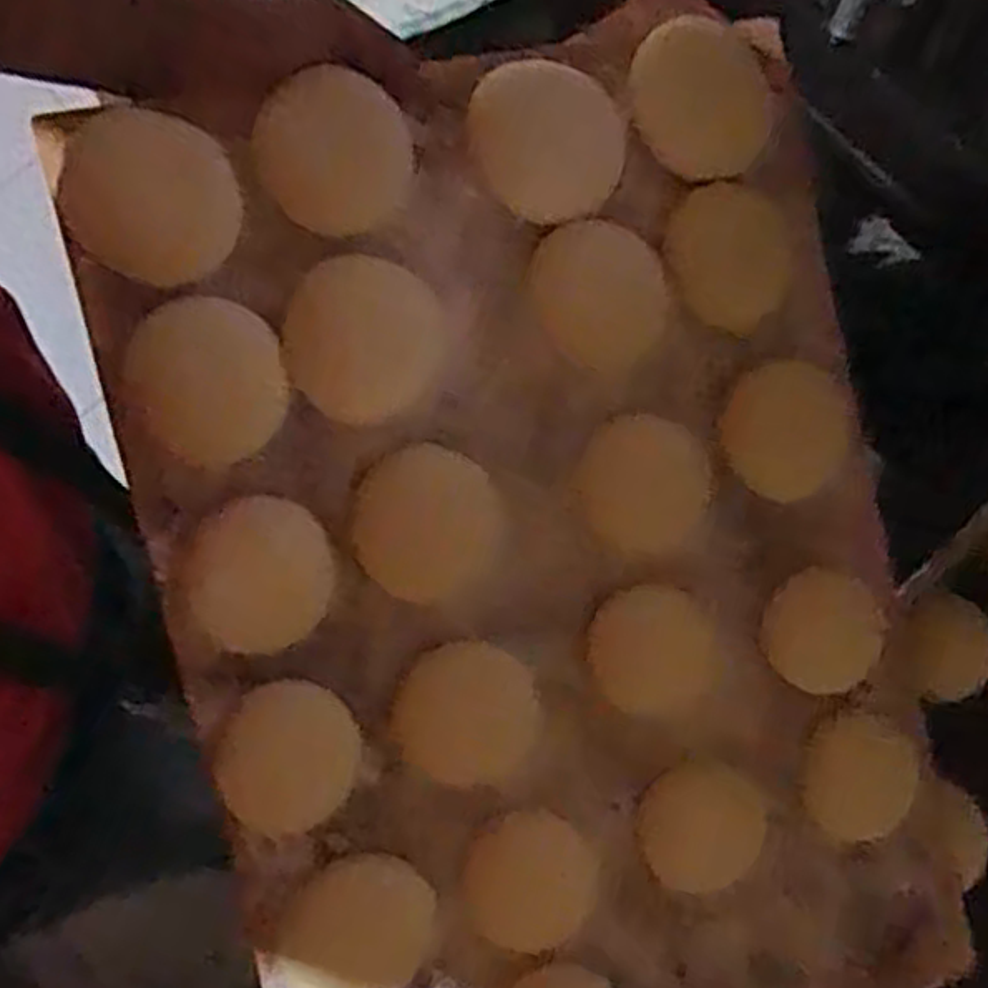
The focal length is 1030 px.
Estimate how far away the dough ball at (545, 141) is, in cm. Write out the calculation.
Opposite edges: (545, 59), (545, 226)
Physical size ≈ 9.4 cm
Size in the image = 226 - 59 = 167 px
Distance = focal length × physical size / size in the image = 1030 × 9.4 / 167 = 58.0 cm
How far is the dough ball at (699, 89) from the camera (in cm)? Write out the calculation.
Opposite edges: (699, 14), (699, 183)
Physical size ≈ 9.8 cm
Size in the image = 183 - 14 = 169 px
Distance = focal length × physical size / size in the image = 1030 × 9.8 / 169 = 59.7 cm
